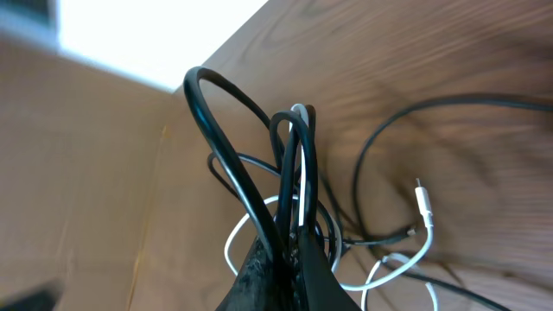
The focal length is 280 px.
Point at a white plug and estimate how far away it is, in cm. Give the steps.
Pixel: (425, 208)
Edges: (418, 179), (429, 227)
Size in pixels = sqrt((429 - 418)**2 + (227 - 179)**2) = 49 px
True size ~ 3.9 cm
Distance = focal length * true size / size in pixels = 280 * 3.9 / 49 = 22.3 cm
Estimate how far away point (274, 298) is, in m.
0.061
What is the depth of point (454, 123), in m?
0.222
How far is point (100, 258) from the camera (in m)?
0.832
